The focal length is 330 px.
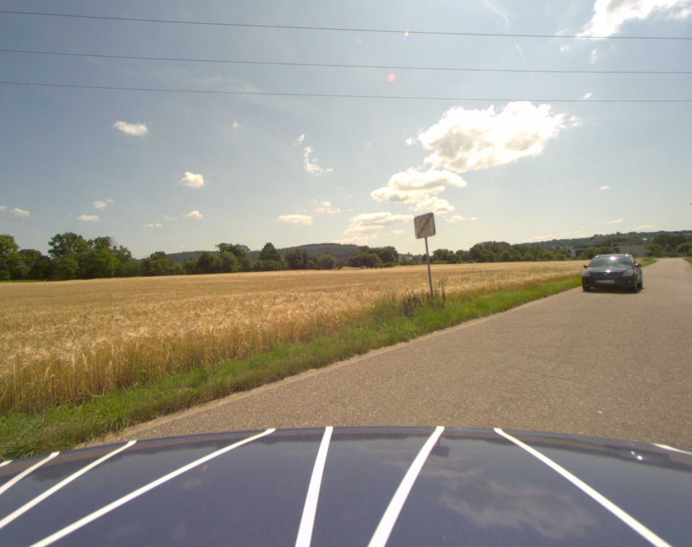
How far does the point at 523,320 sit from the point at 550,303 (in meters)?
4.23

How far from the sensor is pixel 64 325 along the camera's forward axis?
6399mm

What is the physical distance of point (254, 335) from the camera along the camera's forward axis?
5979 millimetres

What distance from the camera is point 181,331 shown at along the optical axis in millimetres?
6203

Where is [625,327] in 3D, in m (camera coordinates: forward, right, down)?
(7.87, 6.33, 1.22)

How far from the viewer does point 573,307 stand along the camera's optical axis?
443 inches

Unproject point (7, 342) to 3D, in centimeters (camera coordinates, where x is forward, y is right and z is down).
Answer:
(542, -588, 119)

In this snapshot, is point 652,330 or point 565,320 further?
point 565,320

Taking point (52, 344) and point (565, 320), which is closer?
point (52, 344)

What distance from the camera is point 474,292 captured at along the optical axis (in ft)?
42.3

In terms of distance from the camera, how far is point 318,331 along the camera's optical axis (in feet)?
24.6

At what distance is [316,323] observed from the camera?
24.0ft

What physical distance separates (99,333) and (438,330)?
6.74 m

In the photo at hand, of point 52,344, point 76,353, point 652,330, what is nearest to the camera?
point 76,353

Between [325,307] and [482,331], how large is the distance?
4.00 m

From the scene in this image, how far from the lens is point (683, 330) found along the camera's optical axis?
24.9ft

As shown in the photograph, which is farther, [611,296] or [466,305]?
[611,296]

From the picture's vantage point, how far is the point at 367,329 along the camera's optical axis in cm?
774

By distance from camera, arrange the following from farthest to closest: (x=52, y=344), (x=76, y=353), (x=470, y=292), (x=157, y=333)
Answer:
1. (x=470, y=292)
2. (x=157, y=333)
3. (x=52, y=344)
4. (x=76, y=353)

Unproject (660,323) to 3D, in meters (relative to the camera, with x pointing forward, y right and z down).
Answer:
(8.26, 7.43, 1.18)

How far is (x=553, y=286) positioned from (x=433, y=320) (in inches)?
493

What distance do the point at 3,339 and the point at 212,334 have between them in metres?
3.49

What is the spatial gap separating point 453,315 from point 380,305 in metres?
2.04
